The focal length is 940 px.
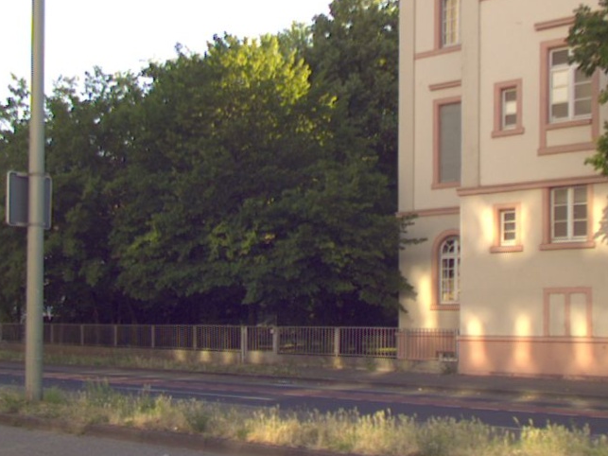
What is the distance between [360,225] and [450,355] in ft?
15.8

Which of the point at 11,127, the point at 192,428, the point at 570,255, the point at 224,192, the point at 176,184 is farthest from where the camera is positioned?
the point at 11,127

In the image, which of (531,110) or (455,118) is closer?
(531,110)

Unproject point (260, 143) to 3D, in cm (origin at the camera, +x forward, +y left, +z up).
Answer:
(3242, 155, 278)

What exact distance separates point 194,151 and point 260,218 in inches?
126

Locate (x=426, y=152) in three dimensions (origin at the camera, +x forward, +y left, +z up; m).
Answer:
(30.71, -3.83, 2.27)

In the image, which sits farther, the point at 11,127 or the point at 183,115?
the point at 11,127

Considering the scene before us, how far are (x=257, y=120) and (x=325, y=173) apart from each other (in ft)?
9.28

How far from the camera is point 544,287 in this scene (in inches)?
941

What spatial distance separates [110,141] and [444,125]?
40.4ft

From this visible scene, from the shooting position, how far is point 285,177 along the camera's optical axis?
1185 inches

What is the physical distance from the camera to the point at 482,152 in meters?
25.3

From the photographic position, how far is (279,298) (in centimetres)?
3002

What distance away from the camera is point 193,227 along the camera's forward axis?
108 ft

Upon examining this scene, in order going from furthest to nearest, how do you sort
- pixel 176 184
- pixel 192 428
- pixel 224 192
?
pixel 224 192 → pixel 176 184 → pixel 192 428

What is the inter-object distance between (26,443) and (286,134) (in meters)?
21.5

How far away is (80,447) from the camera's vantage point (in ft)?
34.1

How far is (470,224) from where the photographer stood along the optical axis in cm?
2527

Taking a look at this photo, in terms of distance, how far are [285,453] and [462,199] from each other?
2151cm

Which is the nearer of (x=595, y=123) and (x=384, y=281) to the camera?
(x=595, y=123)

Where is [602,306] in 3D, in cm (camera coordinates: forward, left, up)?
(2297, -701, -182)

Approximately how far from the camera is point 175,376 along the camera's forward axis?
27.6 meters

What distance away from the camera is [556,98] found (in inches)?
959
